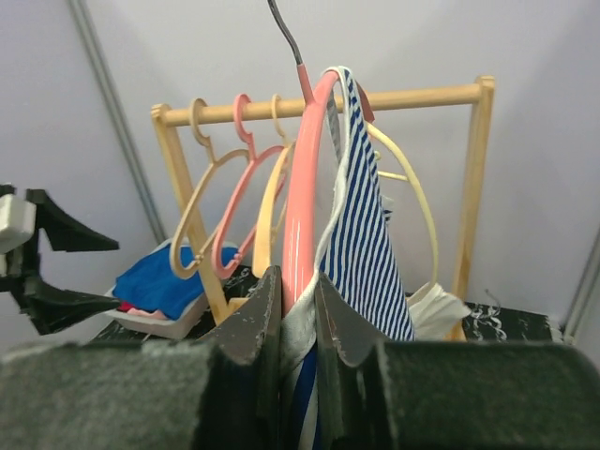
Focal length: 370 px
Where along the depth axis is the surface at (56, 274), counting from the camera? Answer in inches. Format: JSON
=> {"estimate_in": 37.0}
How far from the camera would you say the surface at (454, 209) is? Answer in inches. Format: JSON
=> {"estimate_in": 32.8}
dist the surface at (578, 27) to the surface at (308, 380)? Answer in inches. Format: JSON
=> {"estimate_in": 29.6}
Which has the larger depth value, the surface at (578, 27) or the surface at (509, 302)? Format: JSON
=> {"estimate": "surface at (509, 302)"}
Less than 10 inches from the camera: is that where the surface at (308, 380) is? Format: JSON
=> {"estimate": true}
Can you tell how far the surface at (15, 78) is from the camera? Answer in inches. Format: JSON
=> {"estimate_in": 31.5}
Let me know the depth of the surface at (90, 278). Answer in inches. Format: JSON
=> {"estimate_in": 40.6}
